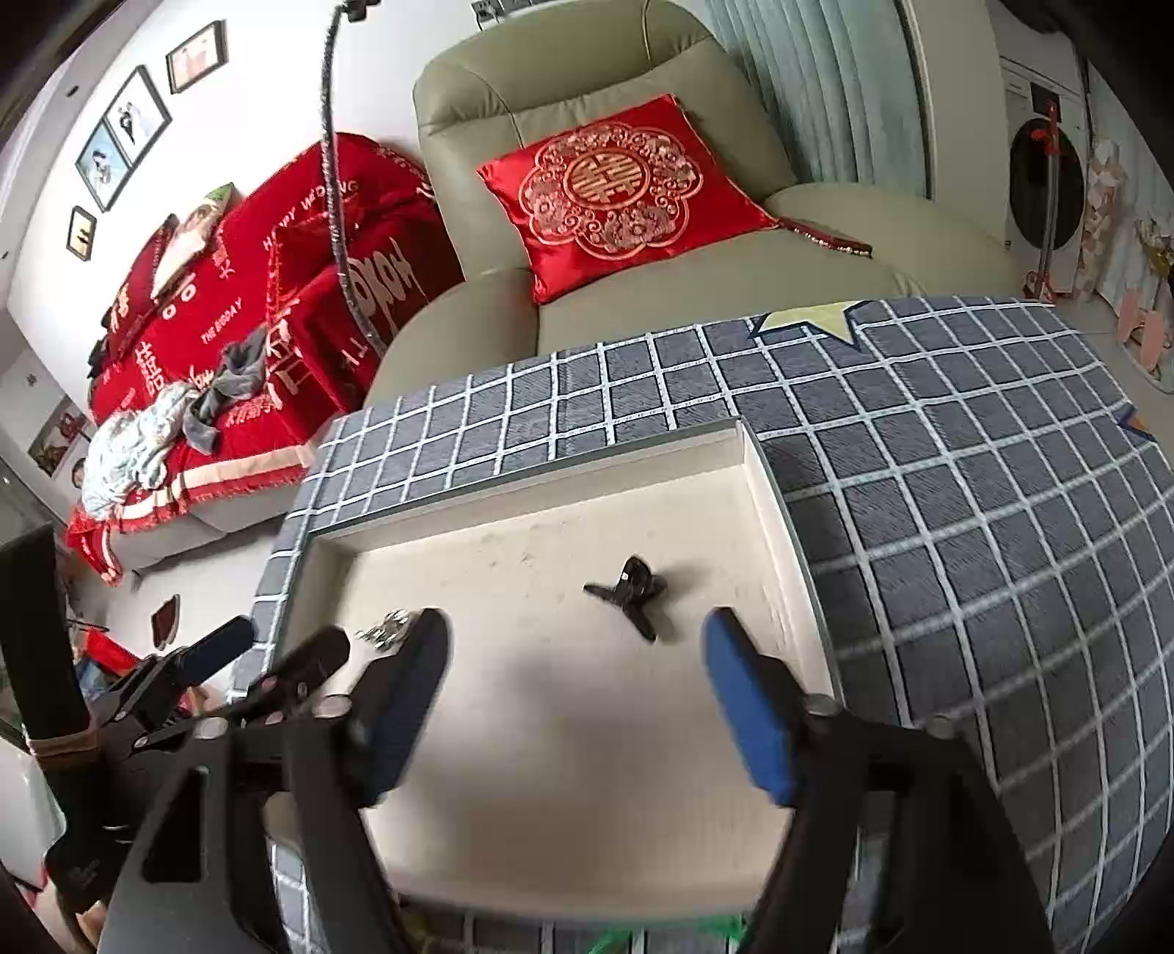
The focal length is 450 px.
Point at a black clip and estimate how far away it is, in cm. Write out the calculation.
Position in the image: (633, 593)
Edges: (621, 611), (652, 572)
Size in pixels = √((652 - 621)² + (611 - 572)²) = 50 px
True size ≈ 2.3 cm
Distance from the camera = focal length · true size / size in pixels = 450 · 2.3 / 50 = 20.7 cm
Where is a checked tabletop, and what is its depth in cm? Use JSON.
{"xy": [954, 470], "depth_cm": 18.3}
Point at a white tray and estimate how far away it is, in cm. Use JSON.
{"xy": [778, 507], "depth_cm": 17.8}
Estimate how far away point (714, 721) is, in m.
0.163
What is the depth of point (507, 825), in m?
0.160
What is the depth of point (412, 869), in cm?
15.5
